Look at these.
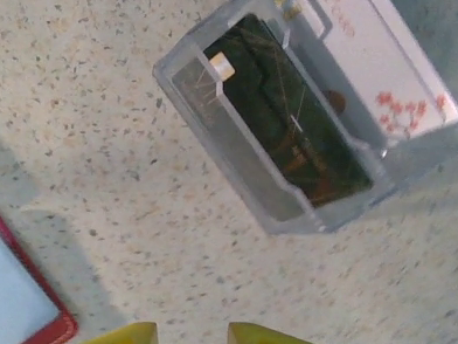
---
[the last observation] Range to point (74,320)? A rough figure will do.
0.23m
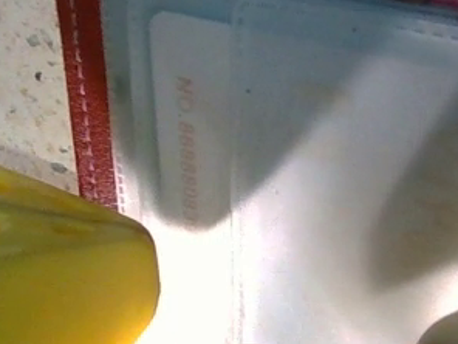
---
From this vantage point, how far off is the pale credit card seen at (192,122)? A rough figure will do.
0.10m
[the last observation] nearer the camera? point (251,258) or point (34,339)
point (34,339)
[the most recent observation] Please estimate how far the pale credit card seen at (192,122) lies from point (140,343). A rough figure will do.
0.06m
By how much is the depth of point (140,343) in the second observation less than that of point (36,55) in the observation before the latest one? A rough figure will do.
0.08m
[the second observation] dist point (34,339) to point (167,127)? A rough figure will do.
0.04m
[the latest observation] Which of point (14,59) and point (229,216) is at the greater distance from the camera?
point (14,59)
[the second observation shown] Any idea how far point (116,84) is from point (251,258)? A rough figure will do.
0.04m
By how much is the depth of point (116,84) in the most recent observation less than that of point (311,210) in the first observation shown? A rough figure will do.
0.11m
